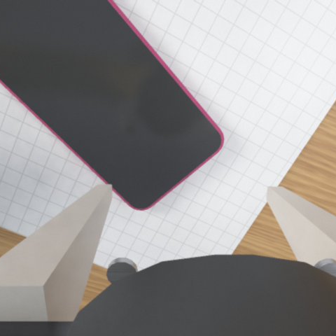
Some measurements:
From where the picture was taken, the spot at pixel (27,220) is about 20.9cm away.
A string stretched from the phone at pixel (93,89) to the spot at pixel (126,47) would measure 2.9cm.
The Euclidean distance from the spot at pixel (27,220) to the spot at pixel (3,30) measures 11.5cm.
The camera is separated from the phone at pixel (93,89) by 17.4cm.
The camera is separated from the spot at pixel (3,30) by 16.3cm.
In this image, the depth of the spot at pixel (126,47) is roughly 16.7cm.
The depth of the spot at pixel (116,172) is 19.1cm.
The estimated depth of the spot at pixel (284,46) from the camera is 17.7cm.
